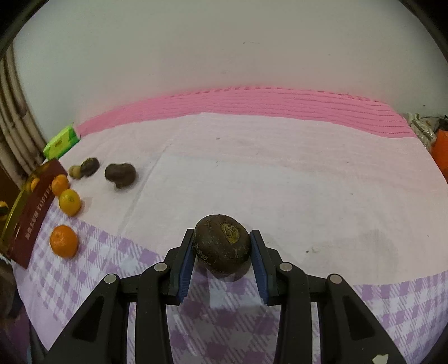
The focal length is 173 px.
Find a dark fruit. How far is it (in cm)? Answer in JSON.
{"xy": [221, 247], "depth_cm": 9.8}
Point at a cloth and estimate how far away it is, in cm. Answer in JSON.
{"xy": [280, 173], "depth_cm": 17.1}
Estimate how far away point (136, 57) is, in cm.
33.5
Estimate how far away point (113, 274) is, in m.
0.068
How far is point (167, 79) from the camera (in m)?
0.386
